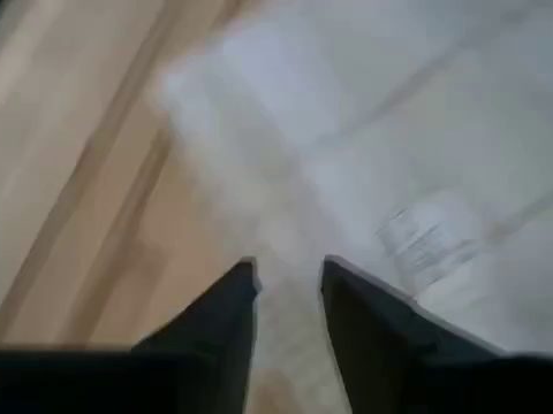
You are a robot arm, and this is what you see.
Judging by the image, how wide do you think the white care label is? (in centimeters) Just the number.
4.8
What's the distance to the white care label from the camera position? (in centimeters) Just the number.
18.9
